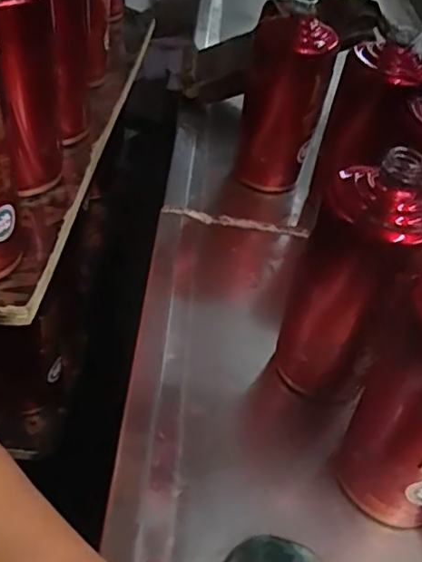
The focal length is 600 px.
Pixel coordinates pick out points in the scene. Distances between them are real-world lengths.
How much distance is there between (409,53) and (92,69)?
0.318 m

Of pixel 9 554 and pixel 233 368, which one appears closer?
pixel 9 554

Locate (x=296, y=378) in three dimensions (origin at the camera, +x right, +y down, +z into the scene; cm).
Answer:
(6.6, 7.6, 47.2)

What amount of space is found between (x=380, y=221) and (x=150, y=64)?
162.5cm

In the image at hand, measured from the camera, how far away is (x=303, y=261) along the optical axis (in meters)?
0.442

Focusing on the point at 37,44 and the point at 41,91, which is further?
the point at 41,91

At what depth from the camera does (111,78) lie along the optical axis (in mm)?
723

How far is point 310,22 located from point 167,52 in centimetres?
137.6

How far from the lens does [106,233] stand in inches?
31.92

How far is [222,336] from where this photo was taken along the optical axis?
0.702 m

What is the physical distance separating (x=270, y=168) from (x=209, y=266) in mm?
128

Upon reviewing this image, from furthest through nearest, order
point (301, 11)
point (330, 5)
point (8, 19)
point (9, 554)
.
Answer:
1. point (330, 5)
2. point (301, 11)
3. point (8, 19)
4. point (9, 554)

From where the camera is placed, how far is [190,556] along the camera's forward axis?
36.7cm

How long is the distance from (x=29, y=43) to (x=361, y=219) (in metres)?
0.286

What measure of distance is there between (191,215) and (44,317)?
18.9cm

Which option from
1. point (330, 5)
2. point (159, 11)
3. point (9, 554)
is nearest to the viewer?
point (9, 554)

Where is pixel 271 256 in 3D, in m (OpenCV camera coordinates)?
(0.066, -0.026, 0.656)

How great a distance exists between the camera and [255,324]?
2.279ft

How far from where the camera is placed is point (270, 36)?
616 mm

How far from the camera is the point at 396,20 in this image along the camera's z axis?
2046mm

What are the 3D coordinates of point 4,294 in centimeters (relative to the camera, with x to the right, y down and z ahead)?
(-15.2, 1.0, 43.5)

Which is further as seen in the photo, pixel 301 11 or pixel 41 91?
pixel 301 11

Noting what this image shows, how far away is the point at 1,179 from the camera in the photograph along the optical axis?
0.391 metres
